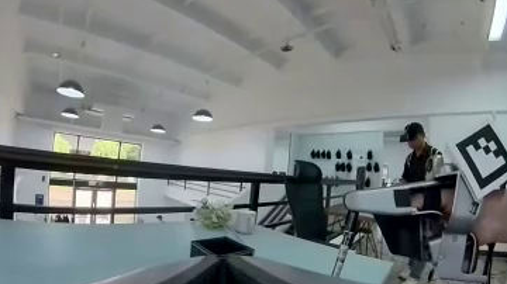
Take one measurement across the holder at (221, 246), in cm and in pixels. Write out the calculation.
Actual size ≈ 12.0 cm
Opposite edges: (190, 246), (248, 246)
Size in the image = 248 - 190 = 58 px
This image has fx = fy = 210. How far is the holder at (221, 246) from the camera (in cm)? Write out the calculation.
Distance = focal length * actual size / size in the image = 210 * 12.0 / 58 = 43.4 cm
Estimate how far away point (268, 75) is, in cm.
603.0
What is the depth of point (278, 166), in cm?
646.6
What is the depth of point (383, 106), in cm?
398.0
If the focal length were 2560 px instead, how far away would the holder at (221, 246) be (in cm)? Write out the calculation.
Distance = focal length * actual size / size in the image = 2560 * 12.0 / 58 = 529.7 cm
